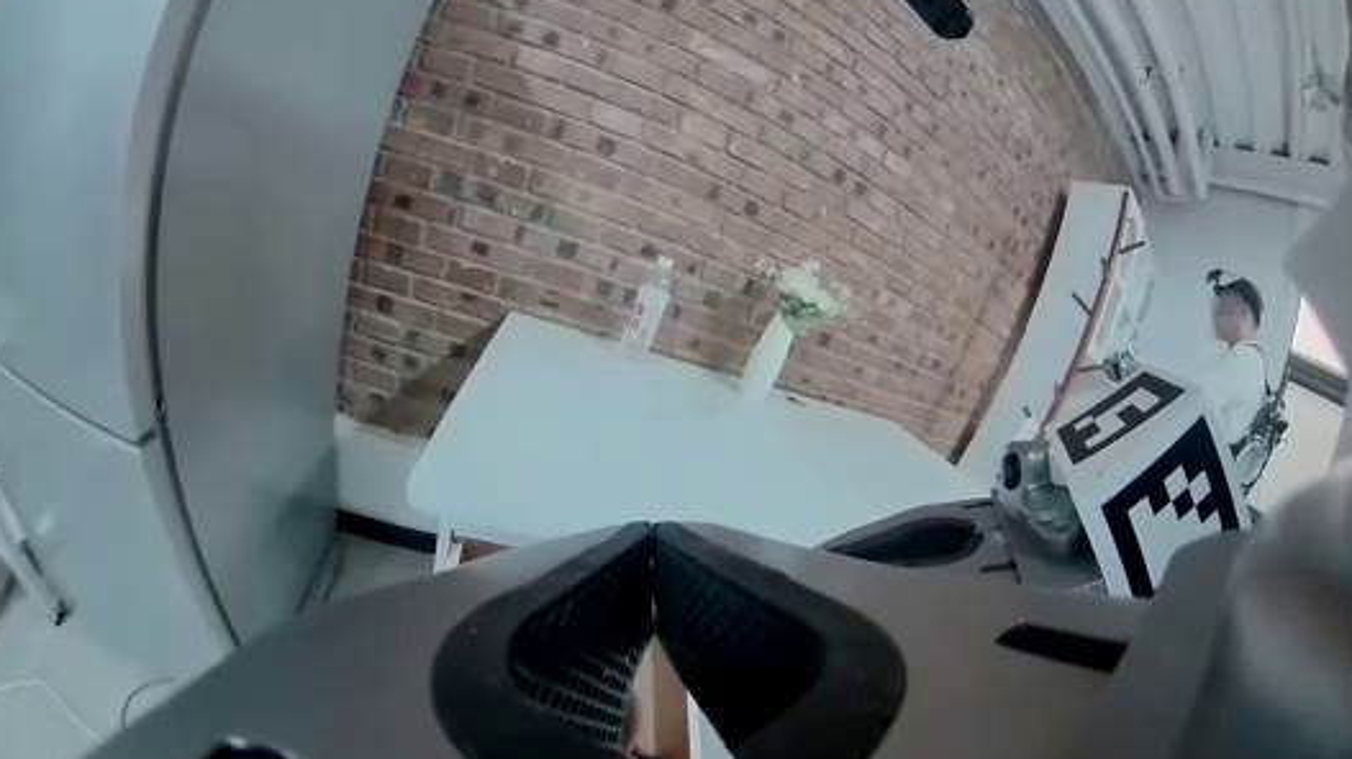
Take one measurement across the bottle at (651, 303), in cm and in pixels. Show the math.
True size ≈ 19.7 cm
Endpoints: (632, 351), (669, 259)
Apparent size = √((669 − 632)² + (351 − 259)²) = 99 px
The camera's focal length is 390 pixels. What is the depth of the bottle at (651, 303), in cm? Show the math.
Depth = focal length × true size ÷ apparent size = 390 × 19.7 ÷ 99 = 77.6 cm
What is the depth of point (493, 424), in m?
0.411
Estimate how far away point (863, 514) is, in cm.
52.1
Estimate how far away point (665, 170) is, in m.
0.787
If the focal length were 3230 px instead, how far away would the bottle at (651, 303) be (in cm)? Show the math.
Depth = focal length × true size ÷ apparent size = 3230 × 19.7 ÷ 99 = 642.7 cm
